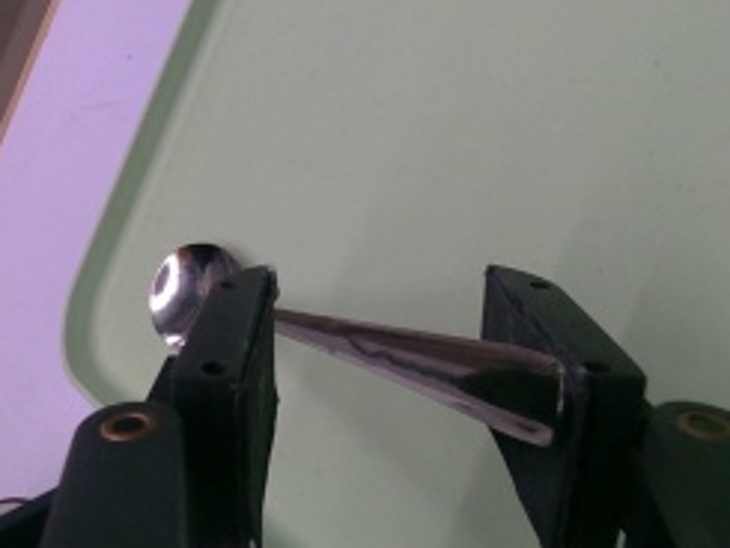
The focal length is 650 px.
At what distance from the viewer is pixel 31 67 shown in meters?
0.399

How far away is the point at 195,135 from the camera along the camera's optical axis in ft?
0.803

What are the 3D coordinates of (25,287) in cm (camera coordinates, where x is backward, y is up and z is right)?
(-30.7, -0.7, -16.9)

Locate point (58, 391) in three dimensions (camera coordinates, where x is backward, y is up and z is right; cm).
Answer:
(-25.9, -4.9, -12.9)

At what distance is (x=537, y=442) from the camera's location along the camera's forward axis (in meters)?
0.081

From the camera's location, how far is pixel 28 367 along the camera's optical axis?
0.924 ft

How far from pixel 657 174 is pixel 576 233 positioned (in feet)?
0.062

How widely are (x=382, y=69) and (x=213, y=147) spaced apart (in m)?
0.076

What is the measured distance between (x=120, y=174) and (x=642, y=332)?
201 mm

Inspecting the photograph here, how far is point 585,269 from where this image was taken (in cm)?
13.6

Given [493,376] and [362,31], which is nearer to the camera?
[493,376]

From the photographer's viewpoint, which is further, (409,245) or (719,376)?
(409,245)

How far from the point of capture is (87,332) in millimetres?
245

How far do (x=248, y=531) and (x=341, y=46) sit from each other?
0.164 meters

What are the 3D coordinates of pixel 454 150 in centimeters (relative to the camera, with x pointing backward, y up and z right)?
(-16.5, 3.1, 2.2)

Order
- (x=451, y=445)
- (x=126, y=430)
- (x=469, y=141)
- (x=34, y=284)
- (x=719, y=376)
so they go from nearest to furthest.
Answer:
(x=126, y=430)
(x=719, y=376)
(x=451, y=445)
(x=469, y=141)
(x=34, y=284)

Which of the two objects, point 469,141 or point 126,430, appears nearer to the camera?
point 126,430

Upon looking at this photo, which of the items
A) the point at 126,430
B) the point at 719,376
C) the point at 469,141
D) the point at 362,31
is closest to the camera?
the point at 126,430

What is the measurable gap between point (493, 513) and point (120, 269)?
178 mm

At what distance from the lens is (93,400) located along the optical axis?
218 millimetres

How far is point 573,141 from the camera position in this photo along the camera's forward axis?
146mm

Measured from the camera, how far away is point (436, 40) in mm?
180

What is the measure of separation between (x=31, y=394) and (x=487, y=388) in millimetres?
254
